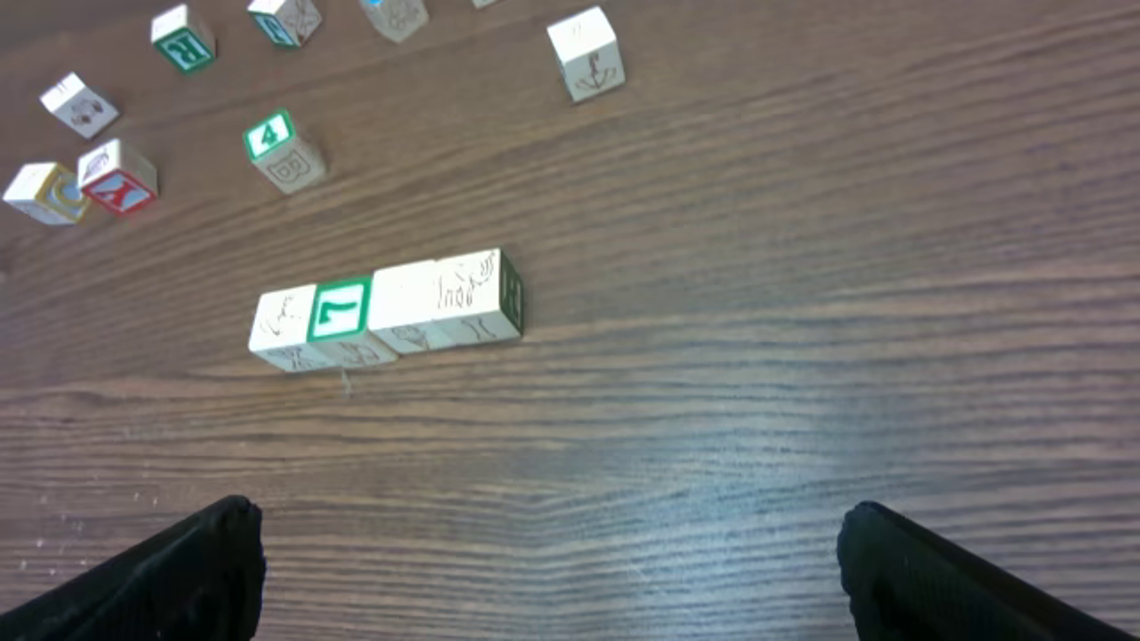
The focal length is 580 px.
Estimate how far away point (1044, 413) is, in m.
0.190
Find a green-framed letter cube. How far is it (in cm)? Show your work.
Pixel: (287, 159)
Endpoints: (263, 171), (303, 139)
Span in pixels = sqrt((303 - 263)^2 + (171 - 139)^2) = 51 px
True span ≈ 2.9 cm
Depth = focal length * true span / span in pixels = 580 * 2.9 / 51 = 33.0 cm
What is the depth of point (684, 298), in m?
0.244
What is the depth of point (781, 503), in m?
0.199
